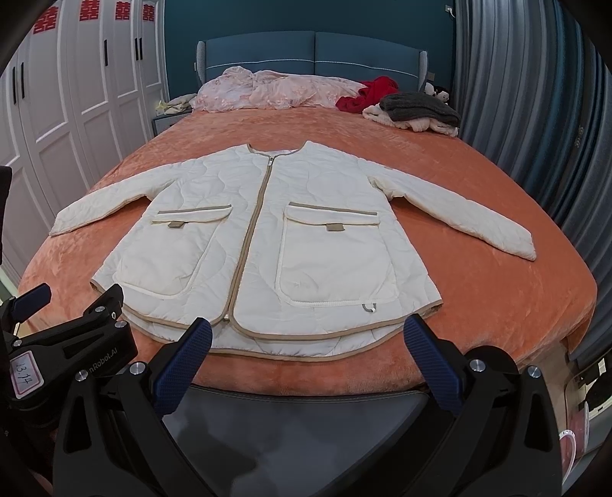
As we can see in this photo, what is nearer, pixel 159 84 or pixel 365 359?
pixel 365 359

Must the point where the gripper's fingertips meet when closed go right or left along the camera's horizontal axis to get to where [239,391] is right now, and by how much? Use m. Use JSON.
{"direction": "left", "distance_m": 0.078}

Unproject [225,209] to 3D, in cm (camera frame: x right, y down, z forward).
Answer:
(-15.6, -7.5, 43.5)

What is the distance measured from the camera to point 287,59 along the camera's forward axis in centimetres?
142.4

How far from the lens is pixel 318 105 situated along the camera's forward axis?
129.3 centimetres

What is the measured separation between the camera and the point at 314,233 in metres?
0.38

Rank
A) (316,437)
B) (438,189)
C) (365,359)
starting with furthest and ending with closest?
(438,189) → (365,359) → (316,437)

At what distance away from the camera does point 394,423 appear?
0.642ft

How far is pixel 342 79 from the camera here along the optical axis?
1.33 m

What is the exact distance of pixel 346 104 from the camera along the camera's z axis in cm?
124.5

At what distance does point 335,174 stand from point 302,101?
1056 millimetres

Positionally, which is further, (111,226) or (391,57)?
(391,57)

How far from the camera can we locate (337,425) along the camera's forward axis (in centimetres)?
20.0

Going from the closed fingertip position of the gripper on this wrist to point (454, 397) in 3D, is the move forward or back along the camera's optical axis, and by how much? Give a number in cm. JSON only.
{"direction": "back", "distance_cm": 6.8}

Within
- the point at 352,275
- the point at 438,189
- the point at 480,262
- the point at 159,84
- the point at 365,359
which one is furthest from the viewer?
the point at 159,84

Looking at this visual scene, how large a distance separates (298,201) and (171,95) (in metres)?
2.29

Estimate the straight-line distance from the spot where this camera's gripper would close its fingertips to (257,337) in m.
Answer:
0.15

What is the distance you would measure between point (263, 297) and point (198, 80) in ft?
6.86

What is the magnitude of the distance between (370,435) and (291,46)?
2165mm

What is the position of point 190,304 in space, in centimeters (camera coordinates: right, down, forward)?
(-15.1, 7.3, 27.7)

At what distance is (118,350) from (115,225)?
0.47 m

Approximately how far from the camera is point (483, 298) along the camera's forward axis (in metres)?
0.30

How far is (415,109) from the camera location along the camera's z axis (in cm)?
96.4

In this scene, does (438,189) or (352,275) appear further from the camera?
(438,189)

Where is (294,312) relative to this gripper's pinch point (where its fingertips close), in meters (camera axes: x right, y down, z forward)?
(-0.015, 0.041, 0.149)

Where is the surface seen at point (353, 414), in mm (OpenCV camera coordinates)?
(51, 182, 209)

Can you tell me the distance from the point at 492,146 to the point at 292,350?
1.87 m
